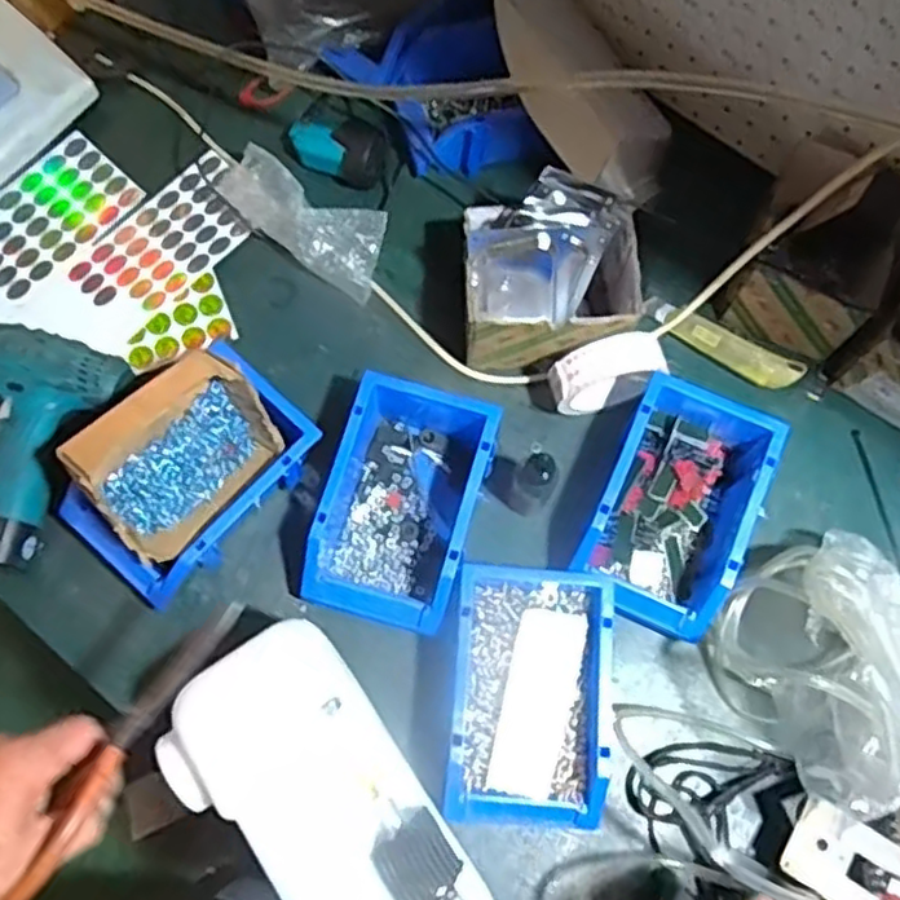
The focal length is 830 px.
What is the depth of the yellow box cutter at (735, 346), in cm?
72.8
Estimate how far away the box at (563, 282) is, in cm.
69.1
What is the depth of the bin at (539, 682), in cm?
61.6
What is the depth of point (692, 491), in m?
0.622
